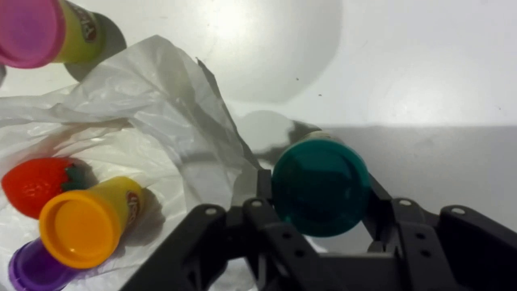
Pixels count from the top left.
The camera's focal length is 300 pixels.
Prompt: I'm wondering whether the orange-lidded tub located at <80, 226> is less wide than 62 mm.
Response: Yes.

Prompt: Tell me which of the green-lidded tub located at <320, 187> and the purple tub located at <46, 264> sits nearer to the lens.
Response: green-lidded tub

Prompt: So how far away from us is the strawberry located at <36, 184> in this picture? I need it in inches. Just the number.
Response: 8.1

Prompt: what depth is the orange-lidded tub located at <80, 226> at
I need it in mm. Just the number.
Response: 195

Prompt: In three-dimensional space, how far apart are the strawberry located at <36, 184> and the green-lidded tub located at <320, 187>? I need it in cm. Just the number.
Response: 19.4

